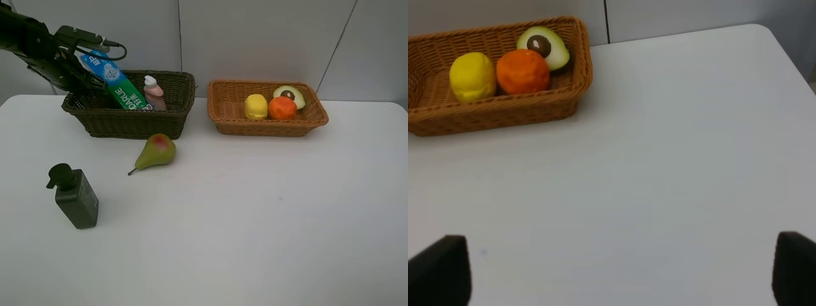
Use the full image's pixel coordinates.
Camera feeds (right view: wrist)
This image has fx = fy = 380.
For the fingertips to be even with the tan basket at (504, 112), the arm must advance 39.3 cm.
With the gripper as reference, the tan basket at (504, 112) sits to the left.
